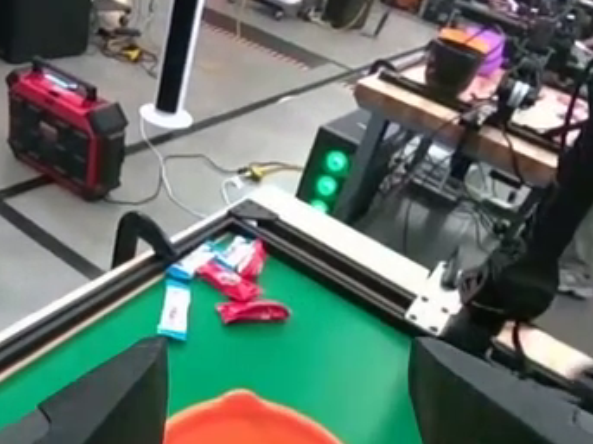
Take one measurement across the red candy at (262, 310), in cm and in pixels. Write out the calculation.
Physical size ≈ 8.6 cm
Opposite edges: (220, 313), (287, 309)
Size in pixels = √((287 − 220)² + (313 − 309)²) = 67 px
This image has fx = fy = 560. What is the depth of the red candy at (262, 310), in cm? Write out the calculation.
Distance from the camera = focal length × physical size ÷ size in pixels = 560 × 8.6 ÷ 67 = 71.9 cm
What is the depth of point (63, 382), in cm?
55.2
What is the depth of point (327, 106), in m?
4.091
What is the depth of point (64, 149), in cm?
229.3
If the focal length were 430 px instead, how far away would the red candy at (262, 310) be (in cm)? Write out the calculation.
Distance from the camera = focal length × physical size ÷ size in pixels = 430 × 8.6 ÷ 67 = 55.2 cm
